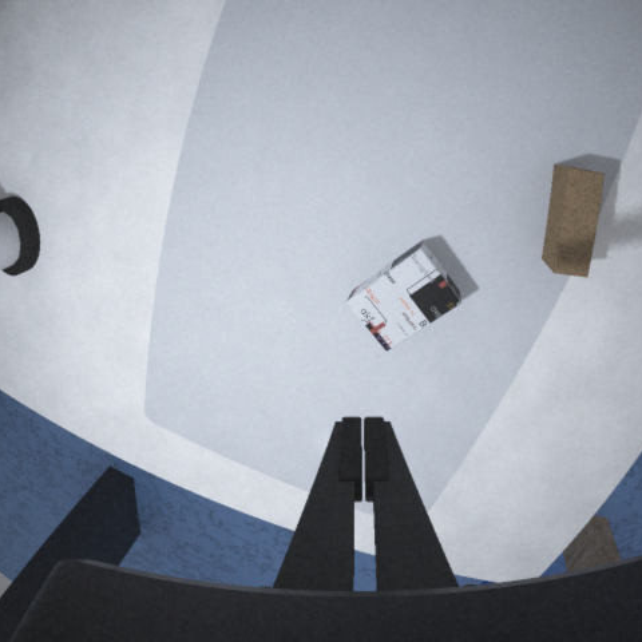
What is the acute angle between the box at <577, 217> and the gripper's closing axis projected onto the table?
88 degrees
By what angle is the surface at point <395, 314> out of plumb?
90 degrees
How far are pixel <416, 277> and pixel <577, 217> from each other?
4.8 inches
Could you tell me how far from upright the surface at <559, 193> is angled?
1 degree
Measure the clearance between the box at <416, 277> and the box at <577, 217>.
2.7 inches
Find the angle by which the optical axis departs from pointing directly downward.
27 degrees
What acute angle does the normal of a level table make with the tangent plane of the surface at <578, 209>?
90 degrees
